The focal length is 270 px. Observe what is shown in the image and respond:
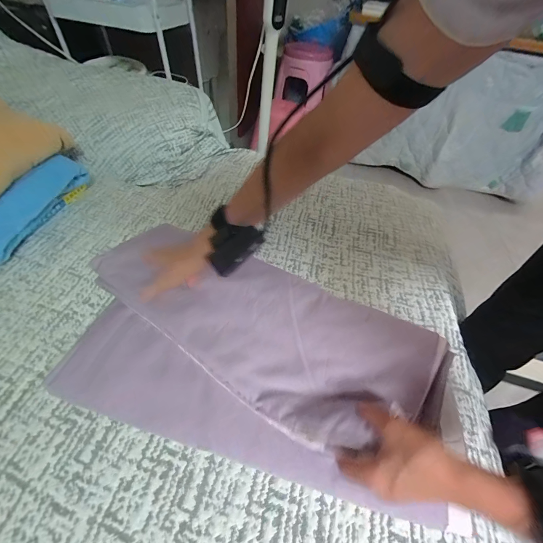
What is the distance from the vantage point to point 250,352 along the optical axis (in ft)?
1.311

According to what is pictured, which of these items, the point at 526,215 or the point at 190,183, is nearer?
the point at 190,183

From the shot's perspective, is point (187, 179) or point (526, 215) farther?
point (526, 215)

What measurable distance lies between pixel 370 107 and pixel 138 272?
411mm

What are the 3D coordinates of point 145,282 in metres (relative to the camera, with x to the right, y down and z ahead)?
(-0.213, 0.019, 0.460)

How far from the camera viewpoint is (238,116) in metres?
1.895

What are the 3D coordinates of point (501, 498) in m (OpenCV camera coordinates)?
(0.172, 0.169, 0.202)

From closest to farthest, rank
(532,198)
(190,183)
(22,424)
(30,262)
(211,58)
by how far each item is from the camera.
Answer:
1. (22,424)
2. (30,262)
3. (190,183)
4. (211,58)
5. (532,198)

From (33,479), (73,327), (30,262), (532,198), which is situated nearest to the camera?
(33,479)

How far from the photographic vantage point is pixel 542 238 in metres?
1.823

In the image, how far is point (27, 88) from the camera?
2.671 feet

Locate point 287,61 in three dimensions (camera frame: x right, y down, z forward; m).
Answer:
(0.099, -1.283, 1.654)

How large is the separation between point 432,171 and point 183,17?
60.56 inches

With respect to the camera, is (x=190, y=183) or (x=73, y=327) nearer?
(x=73, y=327)

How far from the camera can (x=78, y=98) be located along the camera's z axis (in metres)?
0.792

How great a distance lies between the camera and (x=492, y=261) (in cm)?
192.9

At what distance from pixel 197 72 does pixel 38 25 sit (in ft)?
1.811

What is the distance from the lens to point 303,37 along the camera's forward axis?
1.695m

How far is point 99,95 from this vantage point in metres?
0.801

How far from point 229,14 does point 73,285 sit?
1563 mm

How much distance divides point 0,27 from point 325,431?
1511 millimetres

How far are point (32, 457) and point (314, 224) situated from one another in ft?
2.084

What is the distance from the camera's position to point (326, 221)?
68.7cm
